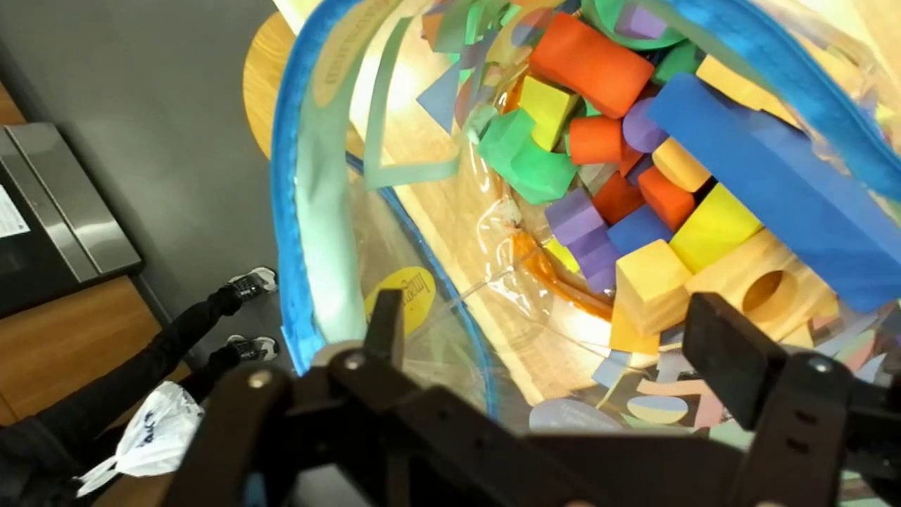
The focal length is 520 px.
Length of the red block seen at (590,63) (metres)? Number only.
0.076

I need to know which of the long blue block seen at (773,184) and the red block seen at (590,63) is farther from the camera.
red block

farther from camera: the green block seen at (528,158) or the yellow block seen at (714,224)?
green block

